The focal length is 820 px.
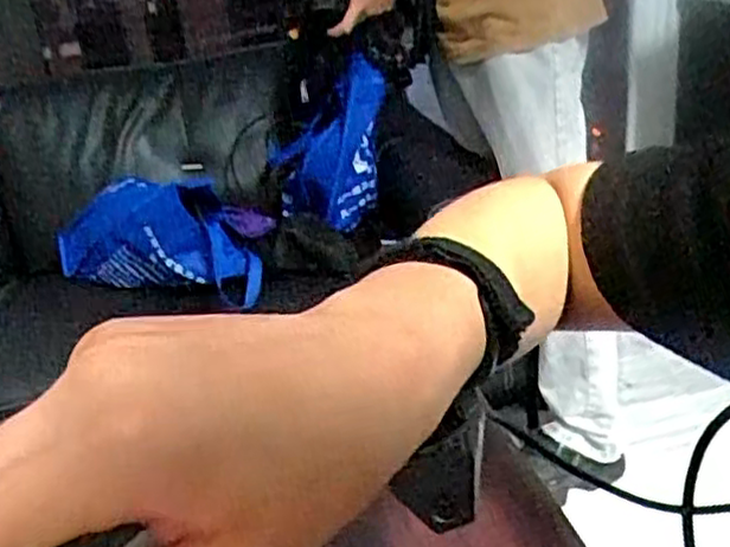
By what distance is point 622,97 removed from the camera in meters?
2.035

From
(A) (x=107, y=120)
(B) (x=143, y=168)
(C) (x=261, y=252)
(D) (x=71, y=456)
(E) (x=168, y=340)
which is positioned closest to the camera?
(D) (x=71, y=456)

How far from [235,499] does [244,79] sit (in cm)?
141.2

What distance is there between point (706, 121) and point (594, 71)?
0.294 meters

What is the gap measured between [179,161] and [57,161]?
27.3cm

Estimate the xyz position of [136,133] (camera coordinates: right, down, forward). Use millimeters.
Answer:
(-493, -303, 1757)

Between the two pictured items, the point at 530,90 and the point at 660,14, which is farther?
the point at 660,14

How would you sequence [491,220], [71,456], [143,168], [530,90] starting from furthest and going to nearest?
1. [143,168]
2. [530,90]
3. [491,220]
4. [71,456]

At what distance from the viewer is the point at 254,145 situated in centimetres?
177.4

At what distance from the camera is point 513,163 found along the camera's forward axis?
141.8cm

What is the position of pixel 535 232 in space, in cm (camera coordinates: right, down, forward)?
(8.6, -2.1, 41.6)

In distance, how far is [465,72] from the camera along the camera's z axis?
1380 millimetres

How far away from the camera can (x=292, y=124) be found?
5.440 ft

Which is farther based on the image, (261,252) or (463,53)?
(261,252)

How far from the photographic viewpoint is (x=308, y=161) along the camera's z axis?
64.99 inches

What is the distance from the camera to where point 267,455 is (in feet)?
0.629

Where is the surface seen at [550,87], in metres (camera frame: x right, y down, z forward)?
(0.292, -0.294, 1.292)

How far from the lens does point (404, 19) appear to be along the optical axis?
138.0 cm

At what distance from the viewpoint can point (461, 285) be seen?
11.21 inches

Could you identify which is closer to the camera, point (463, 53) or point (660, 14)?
point (463, 53)

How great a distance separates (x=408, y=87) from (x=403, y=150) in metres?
0.212

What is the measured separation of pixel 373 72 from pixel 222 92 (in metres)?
0.298

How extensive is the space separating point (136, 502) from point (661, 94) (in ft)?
7.276
